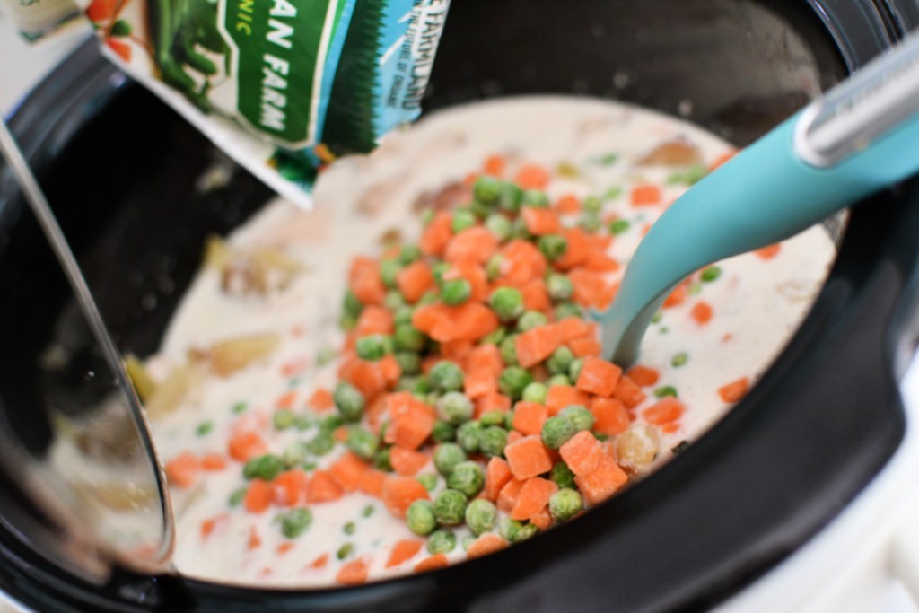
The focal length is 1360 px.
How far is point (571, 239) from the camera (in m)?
0.42
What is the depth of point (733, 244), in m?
0.31
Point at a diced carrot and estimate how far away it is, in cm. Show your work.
Location: (601, 481)
Edges: (582, 495), (618, 467)
Span in pixels = √((618 − 582)² + (495 − 467)²) = 46 px
Real span ≈ 1.1 cm
Depth = focal length × real span / span in pixels = 1360 × 1.1 / 46 = 32.5 cm
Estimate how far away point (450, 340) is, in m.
0.40
